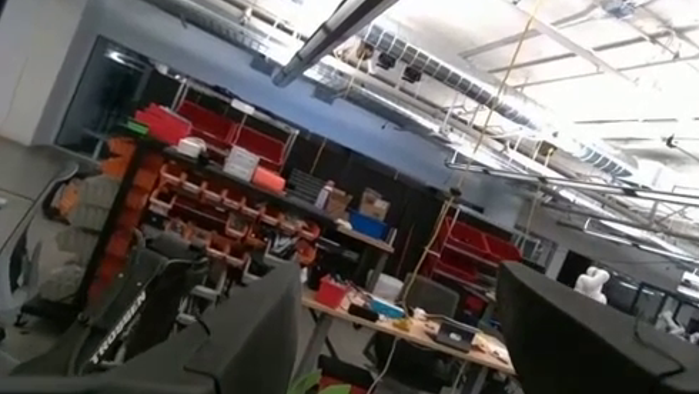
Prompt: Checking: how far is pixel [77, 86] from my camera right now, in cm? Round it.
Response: 486 cm

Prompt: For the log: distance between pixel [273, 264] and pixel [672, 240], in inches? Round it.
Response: 194 in

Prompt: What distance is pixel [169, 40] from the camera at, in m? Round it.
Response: 5.05 m

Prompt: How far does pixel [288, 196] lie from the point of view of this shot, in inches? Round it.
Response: 93 in

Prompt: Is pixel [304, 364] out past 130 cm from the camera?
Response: Yes

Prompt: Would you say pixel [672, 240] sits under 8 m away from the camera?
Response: Yes

